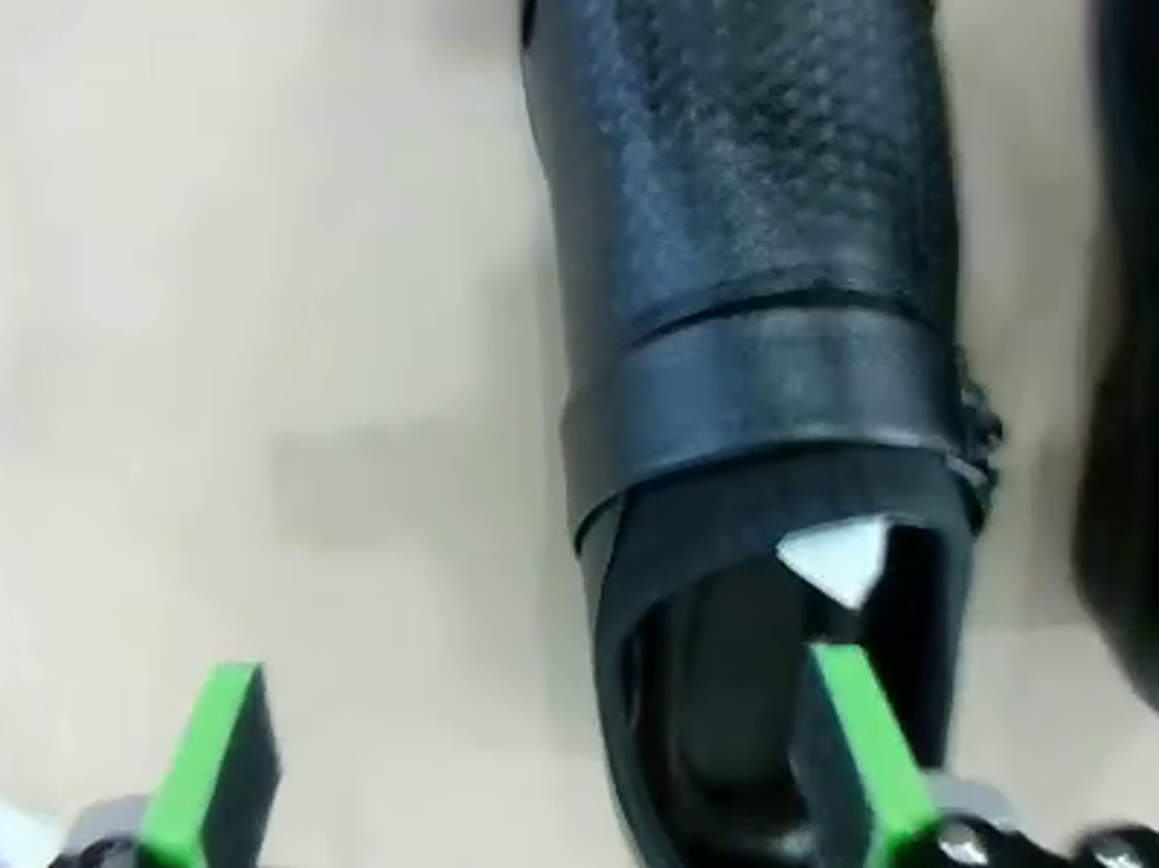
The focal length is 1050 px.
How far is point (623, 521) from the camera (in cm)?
16.4
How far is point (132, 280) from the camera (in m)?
0.24
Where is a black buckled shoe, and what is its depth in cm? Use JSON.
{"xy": [777, 431], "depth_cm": 15.4}
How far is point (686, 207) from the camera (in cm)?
16.9
